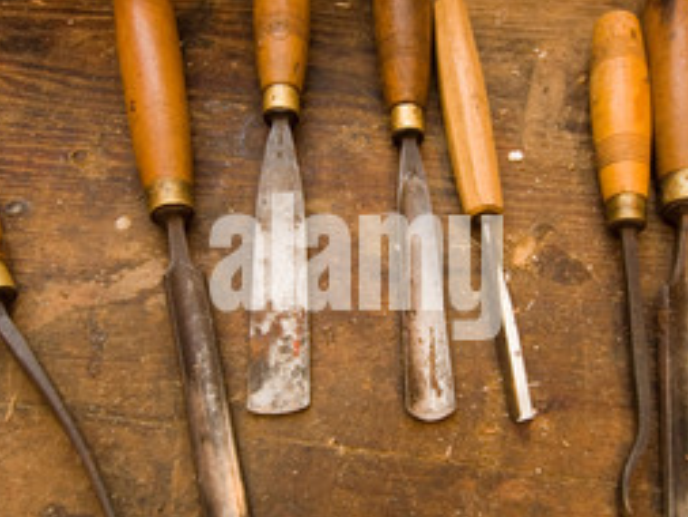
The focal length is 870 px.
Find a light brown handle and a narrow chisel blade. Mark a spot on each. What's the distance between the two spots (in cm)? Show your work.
Light brown handle: at (683, 82), depth ≈ 40.3 cm
Narrow chisel blade: at (278, 284), depth ≈ 38.5 cm
Difference in the image plane ≈ 20.7 cm
Depth difference = 40.3 − 38.5 = 1.8 cm
Straight-line distance = √(difference in the image plane² + depth difference²) = √(20.7² + 1.8²) = 20.8 cm
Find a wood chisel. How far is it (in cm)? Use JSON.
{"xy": [172, 213], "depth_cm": 39.5}
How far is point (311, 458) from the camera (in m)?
0.356
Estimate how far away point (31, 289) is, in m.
0.393
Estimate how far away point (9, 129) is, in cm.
44.3
